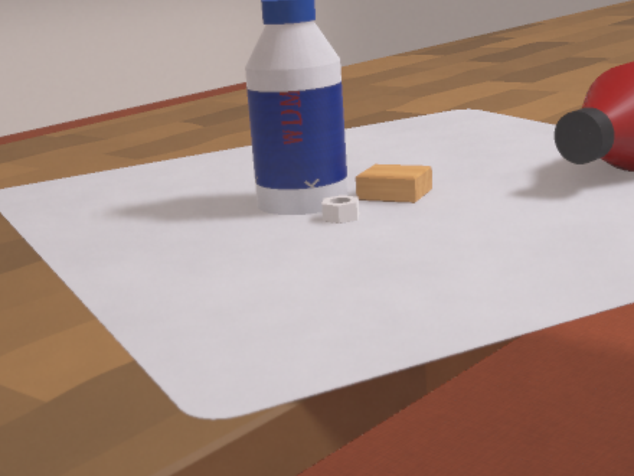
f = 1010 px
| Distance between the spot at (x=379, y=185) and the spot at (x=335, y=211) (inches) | 2 |
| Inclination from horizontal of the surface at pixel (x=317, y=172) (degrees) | 90 |
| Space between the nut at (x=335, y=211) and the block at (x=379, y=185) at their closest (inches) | 1 |
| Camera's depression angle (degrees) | 17 |
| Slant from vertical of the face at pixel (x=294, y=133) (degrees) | 0 |
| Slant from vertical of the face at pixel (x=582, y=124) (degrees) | 0 |
